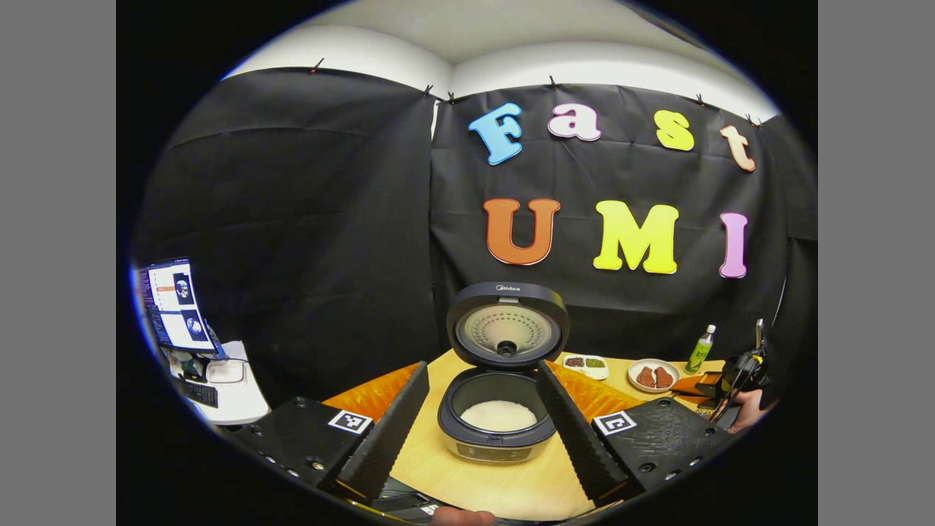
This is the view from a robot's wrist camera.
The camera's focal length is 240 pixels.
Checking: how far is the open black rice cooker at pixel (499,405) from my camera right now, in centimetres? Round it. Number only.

42

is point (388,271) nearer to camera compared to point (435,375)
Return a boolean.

False

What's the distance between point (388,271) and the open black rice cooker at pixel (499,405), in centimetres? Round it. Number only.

68

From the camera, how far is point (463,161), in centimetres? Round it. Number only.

94

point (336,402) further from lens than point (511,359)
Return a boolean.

False

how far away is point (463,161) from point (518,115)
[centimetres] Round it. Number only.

35

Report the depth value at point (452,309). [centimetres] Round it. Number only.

37

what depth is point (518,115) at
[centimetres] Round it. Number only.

81

